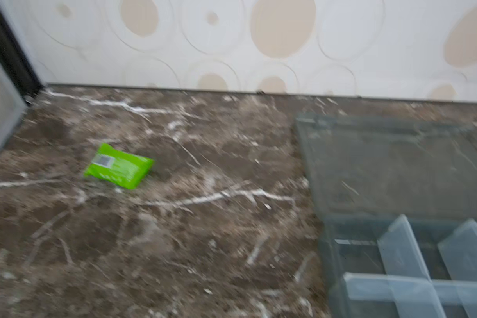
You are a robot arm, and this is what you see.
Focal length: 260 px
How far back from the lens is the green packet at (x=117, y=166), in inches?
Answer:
12.8in.
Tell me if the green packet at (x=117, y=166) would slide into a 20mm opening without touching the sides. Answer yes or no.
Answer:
No.
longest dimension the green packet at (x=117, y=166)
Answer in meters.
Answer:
0.067m.
